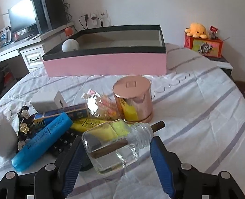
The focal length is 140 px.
closer one? the rose-gold candle jar at pixel (133, 100) / the yellow plush toy at pixel (198, 30)
rose-gold candle jar
closer one? the spot at pixel (48, 112) / the spot at pixel (83, 83)
spot at pixel (48, 112)
closer one? the spot at pixel (204, 170) / the spot at pixel (14, 98)
spot at pixel (204, 170)
